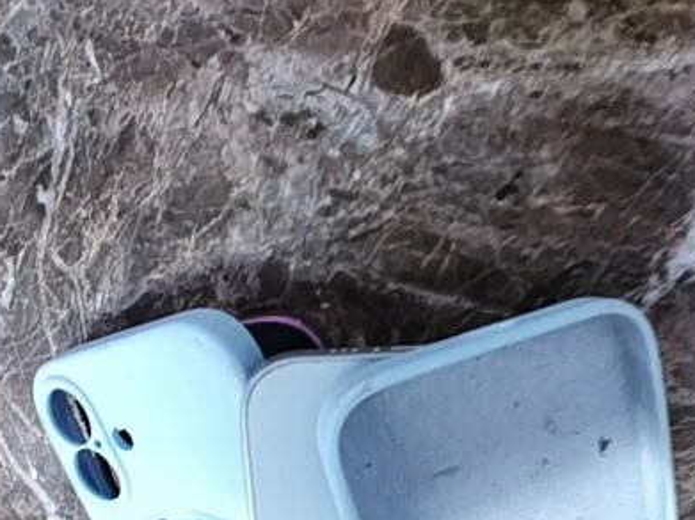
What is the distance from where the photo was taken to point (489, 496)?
4.51 inches

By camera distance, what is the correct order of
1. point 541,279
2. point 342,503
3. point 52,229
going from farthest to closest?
point 52,229
point 541,279
point 342,503

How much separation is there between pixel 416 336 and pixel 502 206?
0.036 metres

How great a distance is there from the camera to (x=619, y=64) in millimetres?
122

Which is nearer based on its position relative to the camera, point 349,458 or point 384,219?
point 349,458

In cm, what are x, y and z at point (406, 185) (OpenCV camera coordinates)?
(1.3, -1.7, 13.6)

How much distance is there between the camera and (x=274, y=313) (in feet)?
0.473

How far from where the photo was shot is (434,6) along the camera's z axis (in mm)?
130

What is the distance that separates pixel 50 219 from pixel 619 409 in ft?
0.505

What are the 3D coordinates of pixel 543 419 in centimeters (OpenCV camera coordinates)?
(3.9, 3.2, 11.5)

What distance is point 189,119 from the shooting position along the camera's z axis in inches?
5.74

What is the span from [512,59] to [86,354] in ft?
0.399

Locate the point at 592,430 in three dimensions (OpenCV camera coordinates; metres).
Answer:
(0.051, 0.036, 0.117)

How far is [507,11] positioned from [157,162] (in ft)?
0.300

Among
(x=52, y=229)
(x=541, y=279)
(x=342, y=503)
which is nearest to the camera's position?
(x=342, y=503)

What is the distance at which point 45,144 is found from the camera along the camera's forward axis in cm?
15.6

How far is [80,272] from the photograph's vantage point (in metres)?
0.159

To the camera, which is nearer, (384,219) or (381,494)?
(381,494)

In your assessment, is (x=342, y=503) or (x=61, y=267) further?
(x=61, y=267)

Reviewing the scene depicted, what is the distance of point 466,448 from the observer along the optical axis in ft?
0.370

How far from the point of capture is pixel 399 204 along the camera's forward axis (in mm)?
137

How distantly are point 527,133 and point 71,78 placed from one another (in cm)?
11.9

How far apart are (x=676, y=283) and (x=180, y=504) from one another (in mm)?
132
